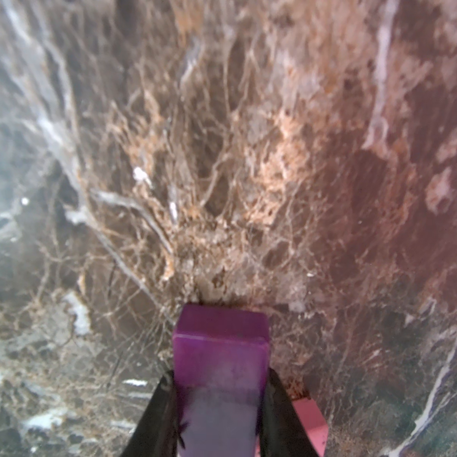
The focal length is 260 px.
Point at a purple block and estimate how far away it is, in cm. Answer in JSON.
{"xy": [219, 337], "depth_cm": 7.5}
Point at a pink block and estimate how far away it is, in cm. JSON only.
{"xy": [313, 422], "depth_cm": 11.4}
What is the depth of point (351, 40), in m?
0.07
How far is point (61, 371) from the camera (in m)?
0.09
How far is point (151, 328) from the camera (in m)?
0.09
